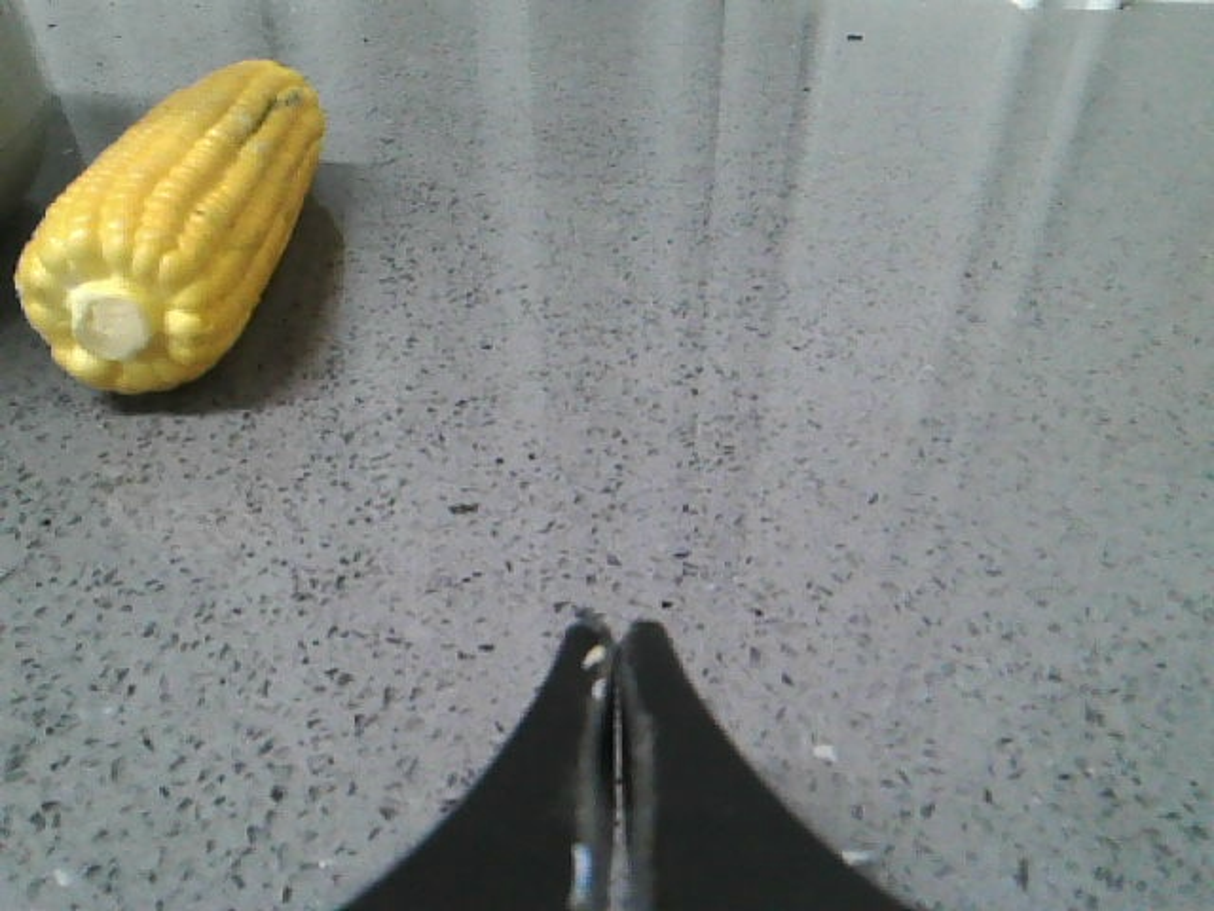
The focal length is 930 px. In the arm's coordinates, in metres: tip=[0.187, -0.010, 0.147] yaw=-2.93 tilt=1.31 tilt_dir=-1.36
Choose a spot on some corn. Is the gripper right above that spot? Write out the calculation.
Corn: at (145, 266)
Where the gripper would land: (620, 852)
Error right in the picture ≈ -0.098 m
Error up in the picture ≈ 0.109 m
Picture right, in the arm's axes = (cos(yaw), sin(yaw)) = (cos(-2.93), sin(-2.93)) = (-0.978, -0.210)
Picture up, in the arm's axes = (-sin(yaw), cos(yaw)) = (0.210, -0.978)
Move = error right × picture right + error up × picture up = -0.098 × (-0.978, -0.210) + 0.109 × (0.210, -0.978) = (0.119, -0.086) m
New position = tip + move = (0.187, -0.010) + (0.119, -0.086) = (0.306, -0.096) m
Distance to move = √(0.119² + (-0.086)²) = 0.147 m
Lined up (within 0.02 m)? 0.147 ≥ 0.02, so no
